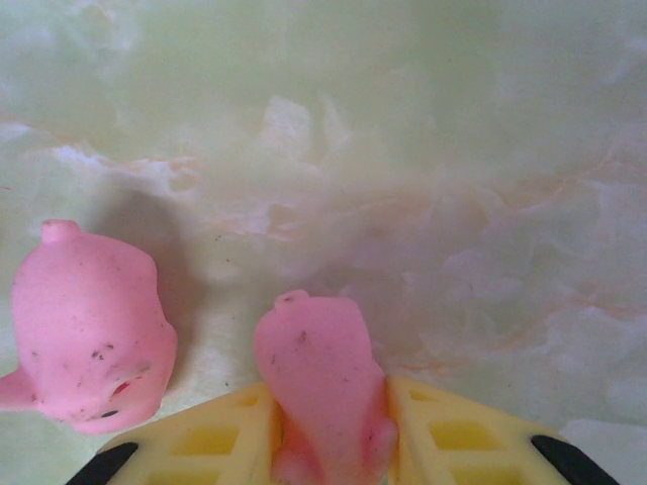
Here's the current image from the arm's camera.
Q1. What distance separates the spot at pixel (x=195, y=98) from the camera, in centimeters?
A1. 10.7 centimeters.

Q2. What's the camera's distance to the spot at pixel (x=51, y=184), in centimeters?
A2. 10.8 centimeters.

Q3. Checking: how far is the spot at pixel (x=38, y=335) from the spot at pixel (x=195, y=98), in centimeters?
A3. 6.9 centimeters.

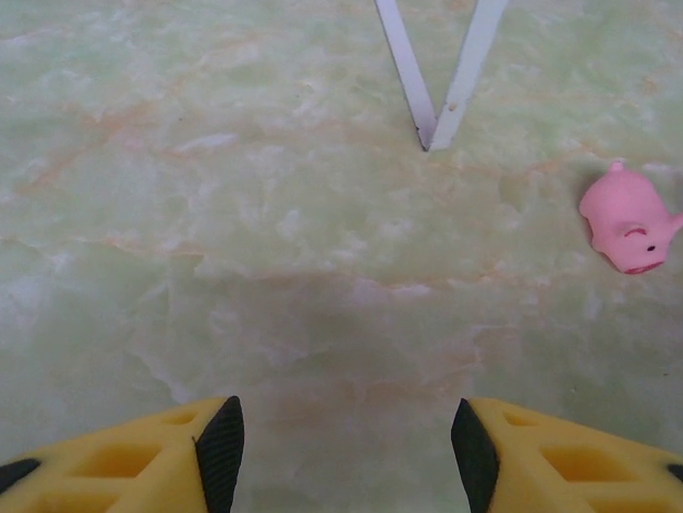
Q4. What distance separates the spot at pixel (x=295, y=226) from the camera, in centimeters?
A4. 20.2 centimeters.

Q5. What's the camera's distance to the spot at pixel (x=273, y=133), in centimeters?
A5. 22.1 centimeters.

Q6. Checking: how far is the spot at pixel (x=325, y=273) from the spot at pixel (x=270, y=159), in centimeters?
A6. 6.5 centimeters.

